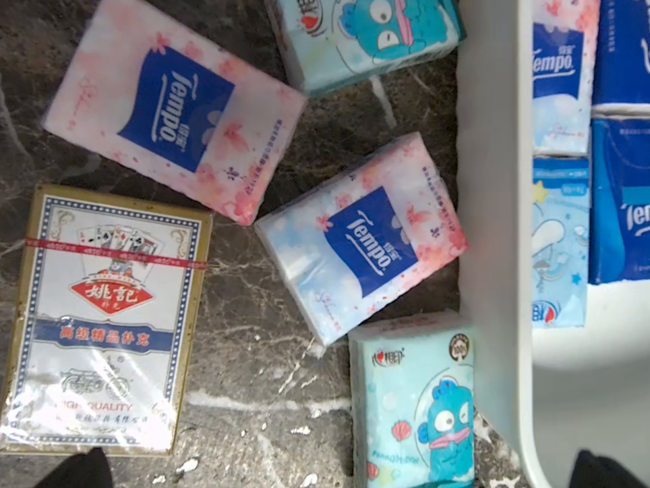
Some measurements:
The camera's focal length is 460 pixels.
<question>Where would the pink Tempo pack near (x=162, y=101) land, bottom or top, once the image is given a quarter-turn clockwise?</question>
<answer>Top.</answer>
<question>Is pulling the pink Tempo pack near (x=162, y=101) to the right in the photo a way to move it away from the teal pack near (x=364, y=17)?</question>
<answer>No.</answer>
